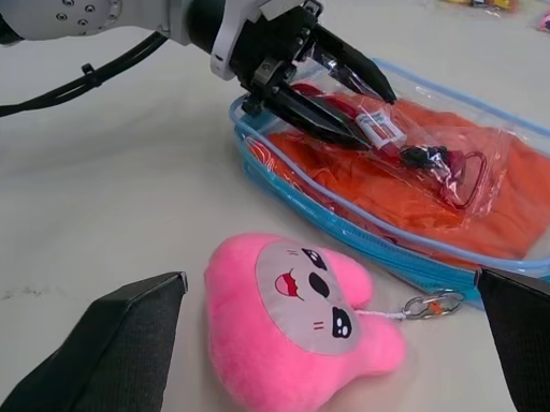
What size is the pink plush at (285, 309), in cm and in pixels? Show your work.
Physical span: about 8.4 cm
Edges: (245, 234), (331, 396)
Apparent span = sqrt((331 - 245)^2 + (396 - 234)^2) = 183 px
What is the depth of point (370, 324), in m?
0.20
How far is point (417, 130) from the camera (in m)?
0.31
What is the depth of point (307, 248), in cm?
21.0
